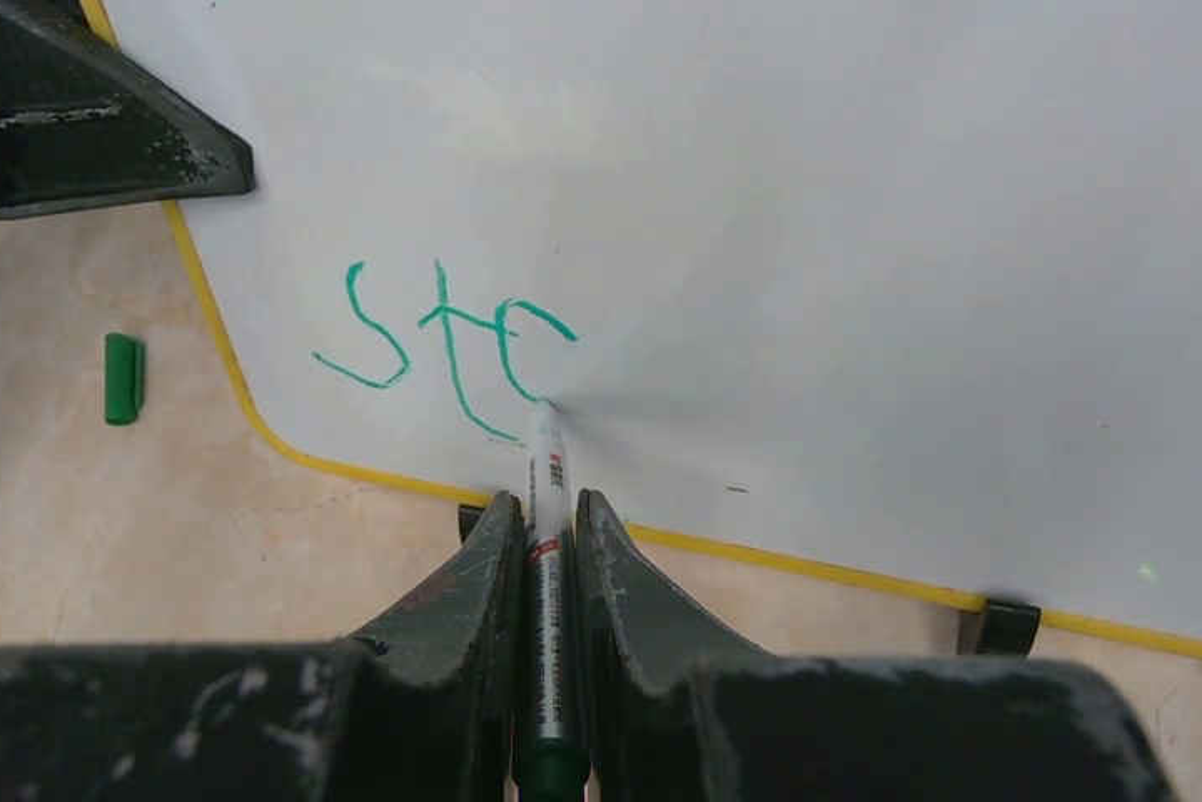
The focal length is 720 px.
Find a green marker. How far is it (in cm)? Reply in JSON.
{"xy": [121, 346], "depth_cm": 31.9}
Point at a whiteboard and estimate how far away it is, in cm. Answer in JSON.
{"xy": [858, 243], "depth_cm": 16.2}
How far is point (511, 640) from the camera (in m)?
0.101
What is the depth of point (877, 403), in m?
0.186
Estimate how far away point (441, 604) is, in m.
0.090
